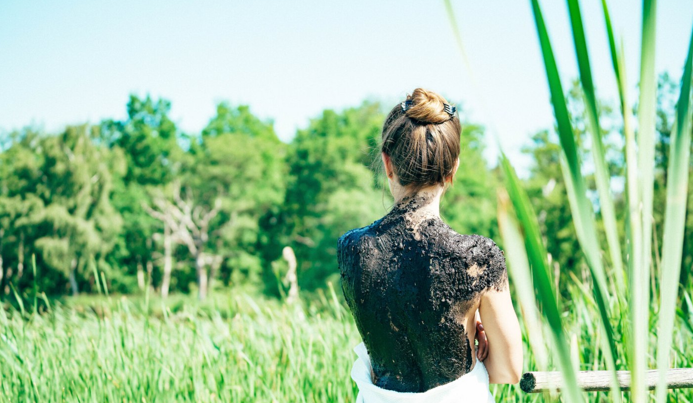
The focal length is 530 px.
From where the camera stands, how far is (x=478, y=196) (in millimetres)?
29210

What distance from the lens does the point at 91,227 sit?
2819 cm

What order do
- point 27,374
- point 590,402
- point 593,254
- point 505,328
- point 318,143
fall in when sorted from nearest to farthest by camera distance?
point 593,254 < point 505,328 < point 590,402 < point 27,374 < point 318,143

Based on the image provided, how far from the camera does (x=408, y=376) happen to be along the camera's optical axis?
5.62 feet

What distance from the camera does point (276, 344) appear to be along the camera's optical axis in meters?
3.64

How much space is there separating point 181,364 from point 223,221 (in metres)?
30.1

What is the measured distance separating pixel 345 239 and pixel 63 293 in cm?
3468

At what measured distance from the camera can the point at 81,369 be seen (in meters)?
3.17

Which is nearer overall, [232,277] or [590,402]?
[590,402]

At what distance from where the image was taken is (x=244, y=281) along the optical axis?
31.1 meters

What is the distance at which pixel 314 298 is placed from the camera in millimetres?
23280

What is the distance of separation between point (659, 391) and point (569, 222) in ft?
68.2

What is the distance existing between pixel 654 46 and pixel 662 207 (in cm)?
1755

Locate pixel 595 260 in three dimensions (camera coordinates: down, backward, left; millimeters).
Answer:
(63, -565, -265)

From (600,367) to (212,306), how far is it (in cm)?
272

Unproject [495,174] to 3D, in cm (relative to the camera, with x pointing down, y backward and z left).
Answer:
(-174, -3387, -955)

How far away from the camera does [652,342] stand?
3014mm

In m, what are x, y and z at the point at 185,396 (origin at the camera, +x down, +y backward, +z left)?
(1.08, -2.94, 0.89)

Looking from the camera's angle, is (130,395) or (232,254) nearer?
(130,395)

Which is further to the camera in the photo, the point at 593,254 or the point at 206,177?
the point at 206,177

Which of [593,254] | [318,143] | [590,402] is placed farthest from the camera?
[318,143]

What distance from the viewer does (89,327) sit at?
4.03 metres

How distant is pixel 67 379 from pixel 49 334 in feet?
3.19
